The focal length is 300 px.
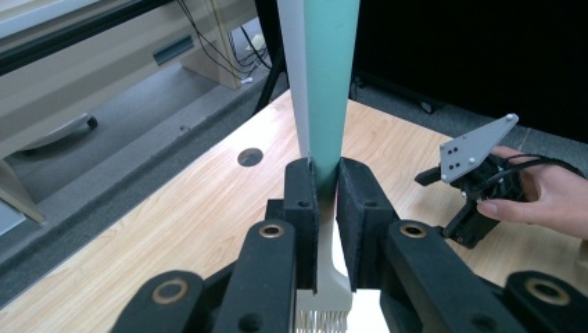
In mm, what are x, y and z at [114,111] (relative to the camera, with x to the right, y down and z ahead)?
(-1097, -336, 1827)

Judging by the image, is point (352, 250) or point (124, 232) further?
point (124, 232)

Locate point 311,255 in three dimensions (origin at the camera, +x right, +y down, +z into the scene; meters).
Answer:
(0.004, 0.023, 0.079)

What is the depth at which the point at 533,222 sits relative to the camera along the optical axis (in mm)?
306

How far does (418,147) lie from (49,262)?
1.434m

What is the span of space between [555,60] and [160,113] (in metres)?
1.842

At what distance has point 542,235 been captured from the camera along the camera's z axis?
40.9 cm

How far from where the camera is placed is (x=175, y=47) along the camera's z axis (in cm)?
144.9

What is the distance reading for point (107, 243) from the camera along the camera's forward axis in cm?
48.5

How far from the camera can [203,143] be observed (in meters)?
1.564

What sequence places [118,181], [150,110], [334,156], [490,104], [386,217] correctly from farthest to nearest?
[150,110], [118,181], [490,104], [334,156], [386,217]

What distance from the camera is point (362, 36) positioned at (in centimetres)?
148.8

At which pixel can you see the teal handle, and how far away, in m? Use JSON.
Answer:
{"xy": [330, 83], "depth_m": 0.080}

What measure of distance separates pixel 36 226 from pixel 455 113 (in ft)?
6.674

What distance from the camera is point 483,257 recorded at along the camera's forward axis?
1.310ft

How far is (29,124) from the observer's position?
1.141 meters

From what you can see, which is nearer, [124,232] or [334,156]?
[334,156]

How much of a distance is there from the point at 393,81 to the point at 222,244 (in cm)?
136.9
